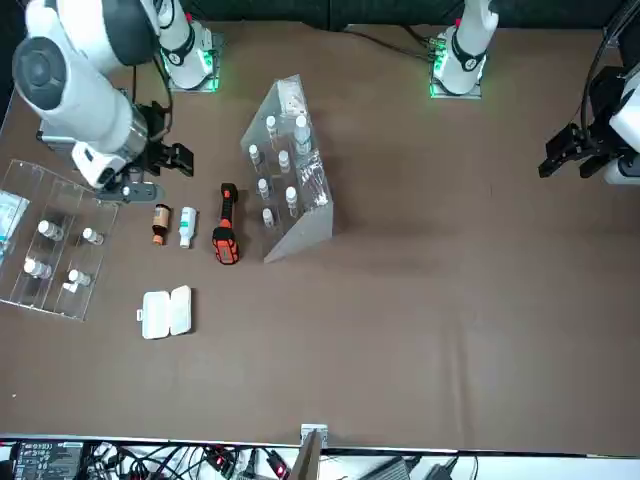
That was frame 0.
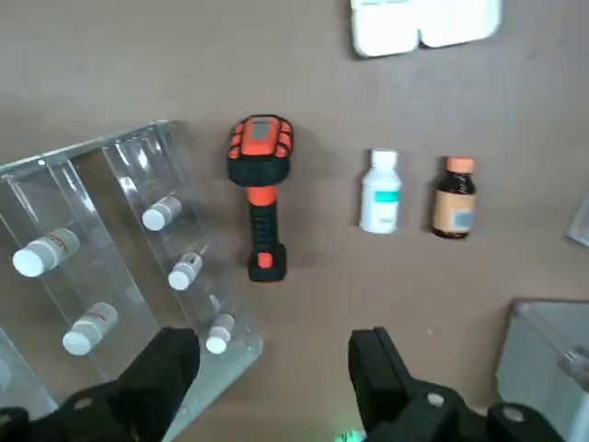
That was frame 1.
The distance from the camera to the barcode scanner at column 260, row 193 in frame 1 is 39.6 cm.
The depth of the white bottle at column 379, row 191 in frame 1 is 42.8 cm.
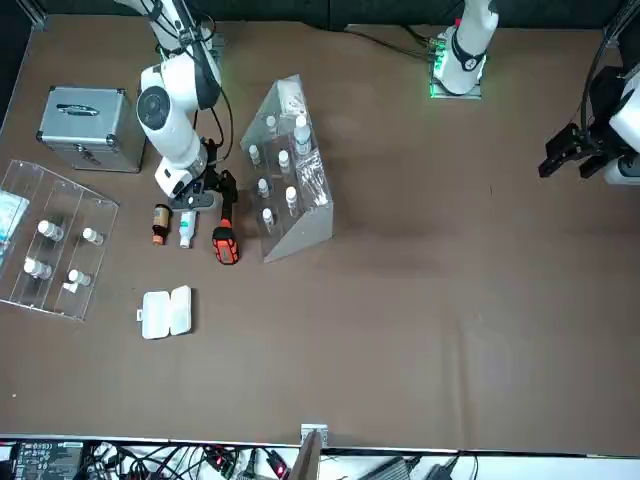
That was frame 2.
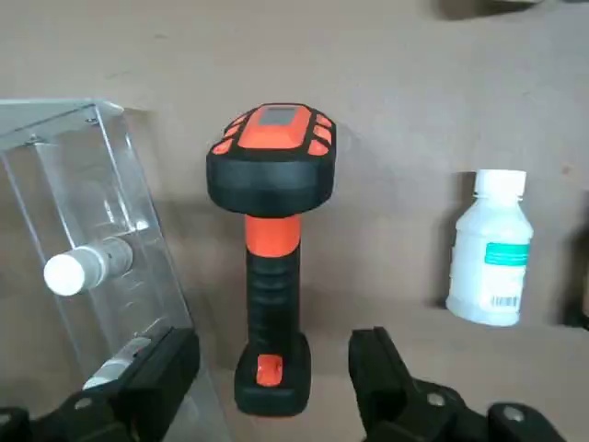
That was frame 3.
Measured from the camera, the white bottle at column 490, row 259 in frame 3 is 22.3 cm away.
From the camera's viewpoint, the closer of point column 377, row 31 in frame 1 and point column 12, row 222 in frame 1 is point column 377, row 31 in frame 1.
